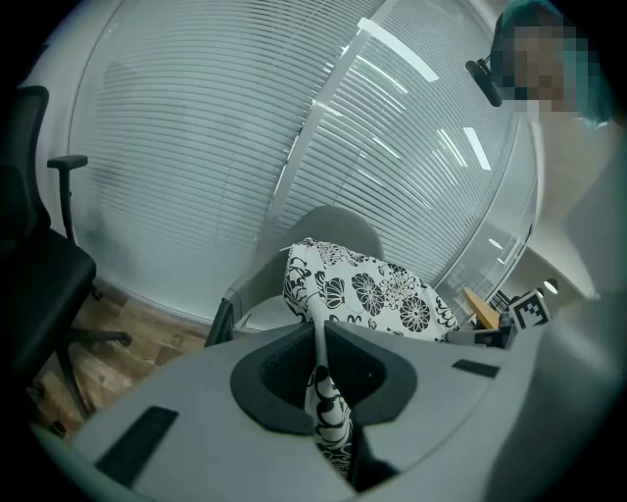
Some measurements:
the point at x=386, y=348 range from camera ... 62 millimeters
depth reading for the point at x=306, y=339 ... 86 millimeters
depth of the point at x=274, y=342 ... 71 millimeters
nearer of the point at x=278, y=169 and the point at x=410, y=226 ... The point at x=278, y=169
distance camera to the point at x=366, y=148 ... 403 millimeters
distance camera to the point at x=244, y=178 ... 402 millimeters
